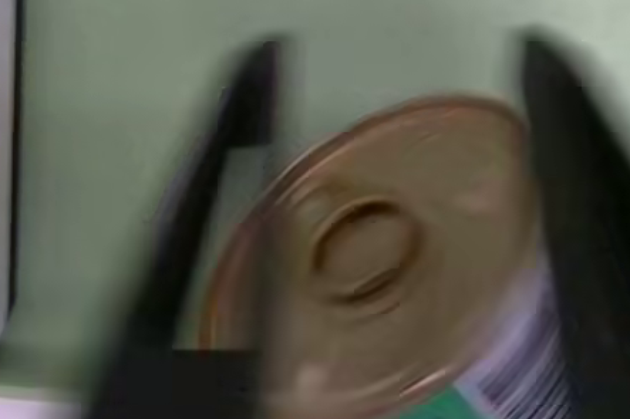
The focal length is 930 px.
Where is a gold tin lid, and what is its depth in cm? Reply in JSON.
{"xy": [400, 209], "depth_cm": 12.4}
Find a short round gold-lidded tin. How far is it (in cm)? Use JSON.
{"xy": [413, 348], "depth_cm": 11.7}
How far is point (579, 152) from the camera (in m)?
0.106
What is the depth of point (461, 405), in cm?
11.5
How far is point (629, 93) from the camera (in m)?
0.186
